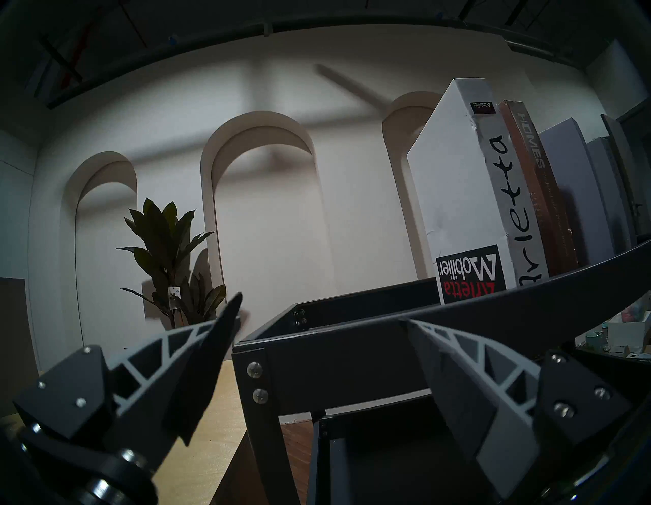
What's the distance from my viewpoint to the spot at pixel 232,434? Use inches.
11.1 in
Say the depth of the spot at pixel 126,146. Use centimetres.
163.3 cm
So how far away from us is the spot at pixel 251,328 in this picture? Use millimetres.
1686 mm
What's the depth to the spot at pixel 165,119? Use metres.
1.669 m
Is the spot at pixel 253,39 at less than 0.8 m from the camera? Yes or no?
no
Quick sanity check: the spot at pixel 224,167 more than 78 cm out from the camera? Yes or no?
yes
